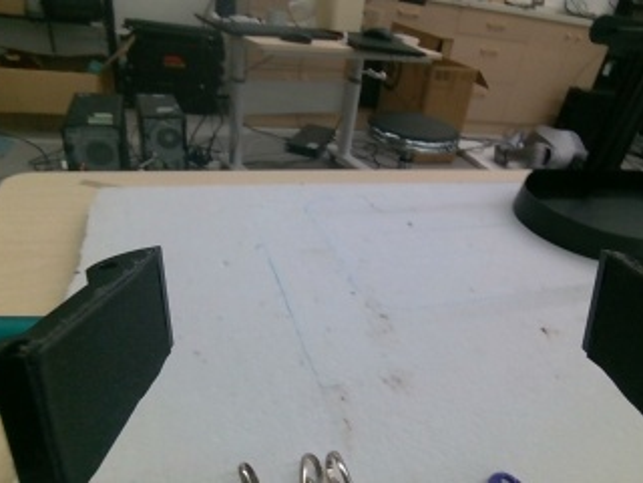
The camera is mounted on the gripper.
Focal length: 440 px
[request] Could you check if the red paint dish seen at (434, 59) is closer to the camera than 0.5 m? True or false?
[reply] No red paint dish visible.
[request] Kindly provide the distance between the white foam-covered worktop seen at (360, 262) and the surface at (491, 117). I need it in metres. A rough figure will do. Number only.
[reply] 2.82
[request] Find the distance between the black oval metal tray and the camera. I need it in metres. A rough figure will do. Number only.
[reply] 0.51
